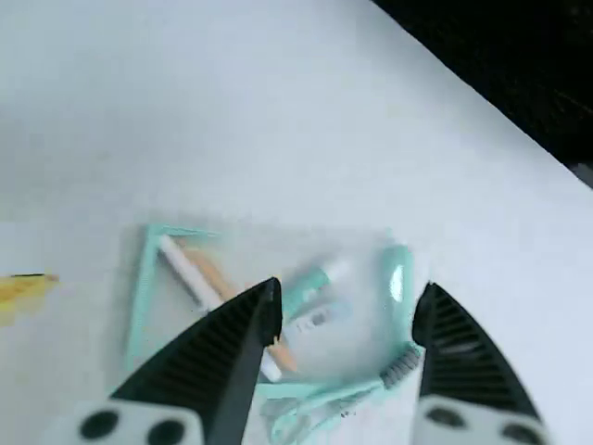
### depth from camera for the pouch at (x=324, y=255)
Approximately 359 mm

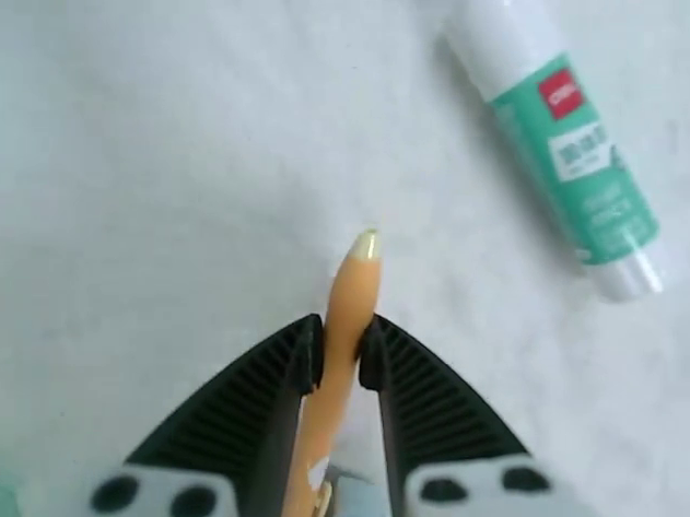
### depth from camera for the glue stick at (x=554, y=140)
Approximately 144 mm

